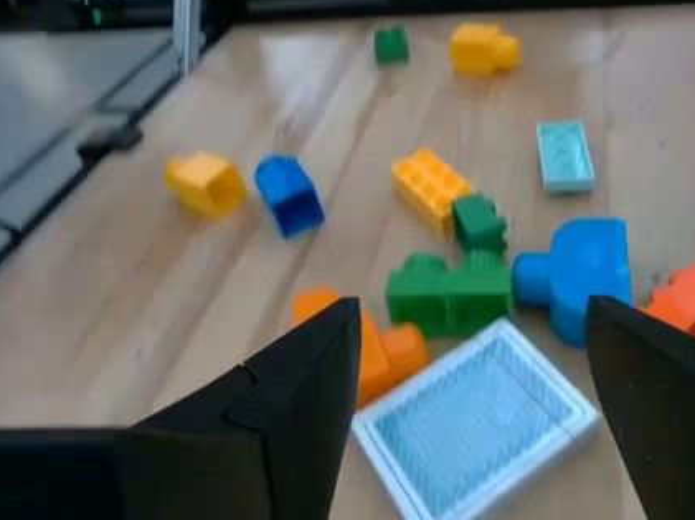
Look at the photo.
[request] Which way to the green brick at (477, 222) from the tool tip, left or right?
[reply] Right
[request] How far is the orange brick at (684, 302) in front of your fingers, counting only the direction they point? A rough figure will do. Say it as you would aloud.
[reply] One hundred twenty-one millimetres
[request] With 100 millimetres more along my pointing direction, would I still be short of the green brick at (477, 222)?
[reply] Yes
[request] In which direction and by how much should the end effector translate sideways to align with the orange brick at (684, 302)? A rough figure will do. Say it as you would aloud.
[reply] Right by one hundred eleven millimetres
